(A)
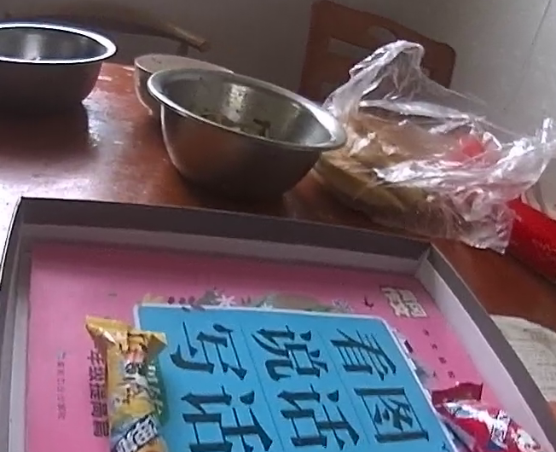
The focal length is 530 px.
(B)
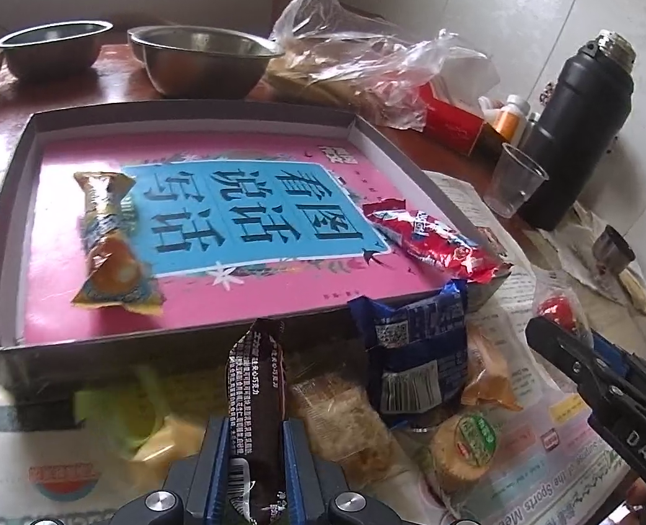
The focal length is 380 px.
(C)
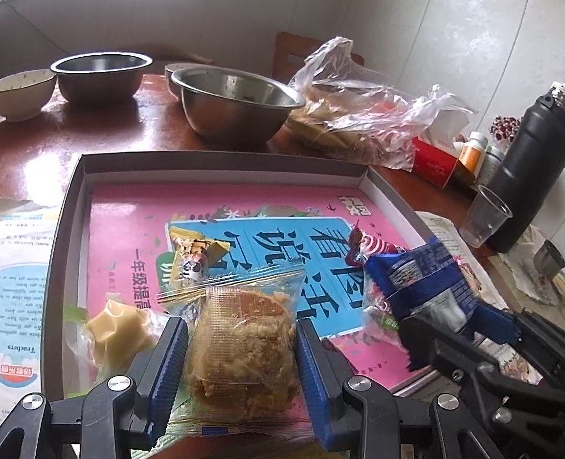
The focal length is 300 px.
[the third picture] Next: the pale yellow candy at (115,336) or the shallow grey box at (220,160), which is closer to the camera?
pale yellow candy
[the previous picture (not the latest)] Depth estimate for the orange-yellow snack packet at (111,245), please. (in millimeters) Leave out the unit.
150
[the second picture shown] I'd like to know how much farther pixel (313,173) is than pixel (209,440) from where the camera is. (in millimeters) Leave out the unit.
221
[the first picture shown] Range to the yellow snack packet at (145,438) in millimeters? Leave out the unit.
176
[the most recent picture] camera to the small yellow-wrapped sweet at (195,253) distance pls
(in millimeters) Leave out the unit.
162
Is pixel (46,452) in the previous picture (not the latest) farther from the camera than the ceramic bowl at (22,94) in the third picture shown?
no
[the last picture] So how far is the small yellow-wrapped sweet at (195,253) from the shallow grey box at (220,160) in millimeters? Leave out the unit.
124
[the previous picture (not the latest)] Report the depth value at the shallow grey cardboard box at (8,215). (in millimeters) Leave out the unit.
156
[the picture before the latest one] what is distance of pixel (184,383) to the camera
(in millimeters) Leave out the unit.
153
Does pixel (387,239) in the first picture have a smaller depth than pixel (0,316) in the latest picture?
no
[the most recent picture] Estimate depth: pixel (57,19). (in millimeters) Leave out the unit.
699
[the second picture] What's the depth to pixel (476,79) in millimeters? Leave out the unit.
498
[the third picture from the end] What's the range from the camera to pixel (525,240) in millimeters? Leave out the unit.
544
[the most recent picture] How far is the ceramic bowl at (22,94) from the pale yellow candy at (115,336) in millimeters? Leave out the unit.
377
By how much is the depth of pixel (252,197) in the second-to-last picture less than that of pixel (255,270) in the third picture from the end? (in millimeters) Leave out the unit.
86
